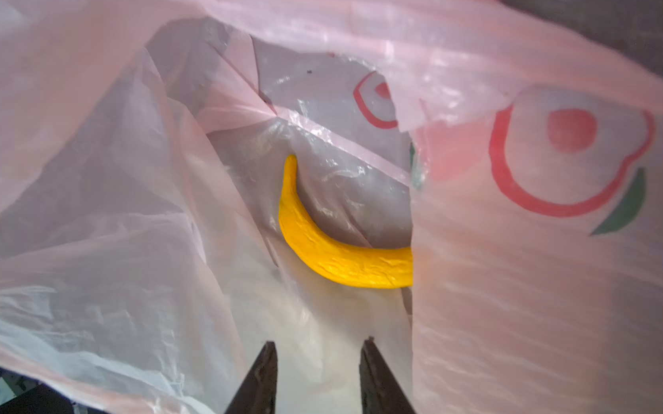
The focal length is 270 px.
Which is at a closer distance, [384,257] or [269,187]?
[384,257]

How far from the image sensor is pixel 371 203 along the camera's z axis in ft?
0.746

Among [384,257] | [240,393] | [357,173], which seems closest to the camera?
[240,393]

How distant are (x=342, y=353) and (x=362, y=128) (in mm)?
180

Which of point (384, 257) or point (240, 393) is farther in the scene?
point (384, 257)

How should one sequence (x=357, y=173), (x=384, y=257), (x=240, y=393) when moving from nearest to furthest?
(x=240, y=393), (x=384, y=257), (x=357, y=173)

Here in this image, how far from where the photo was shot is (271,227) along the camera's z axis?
239 mm

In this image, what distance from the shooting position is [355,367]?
8.97 inches

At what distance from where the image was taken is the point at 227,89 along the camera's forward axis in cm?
24.6

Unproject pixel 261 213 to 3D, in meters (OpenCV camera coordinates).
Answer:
(-0.065, 0.006, 0.241)

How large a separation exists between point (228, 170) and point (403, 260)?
0.558ft

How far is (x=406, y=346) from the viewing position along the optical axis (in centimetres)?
22.3

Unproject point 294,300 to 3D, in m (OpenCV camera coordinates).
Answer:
(-0.033, 0.077, 0.236)

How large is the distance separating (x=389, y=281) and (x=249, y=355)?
146 mm

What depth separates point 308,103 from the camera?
0.235m

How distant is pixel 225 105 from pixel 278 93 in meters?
0.052

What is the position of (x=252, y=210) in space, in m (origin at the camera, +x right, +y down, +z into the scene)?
(-0.073, 0.003, 0.242)

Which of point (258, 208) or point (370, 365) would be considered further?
point (258, 208)

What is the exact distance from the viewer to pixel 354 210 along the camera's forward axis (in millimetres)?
229

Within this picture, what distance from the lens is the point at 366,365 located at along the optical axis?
8.2cm

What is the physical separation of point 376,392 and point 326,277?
14.0 centimetres

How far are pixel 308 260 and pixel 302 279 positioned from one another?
0.106 ft

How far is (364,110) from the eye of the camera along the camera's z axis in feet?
0.750
